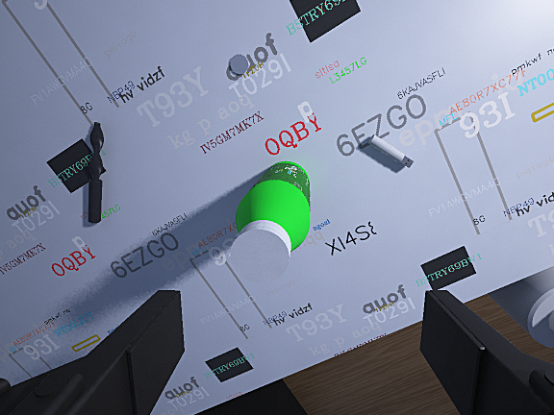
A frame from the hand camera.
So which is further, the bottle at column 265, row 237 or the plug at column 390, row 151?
plug
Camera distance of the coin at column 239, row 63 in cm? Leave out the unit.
25.9
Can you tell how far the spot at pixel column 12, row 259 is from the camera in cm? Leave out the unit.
36.4
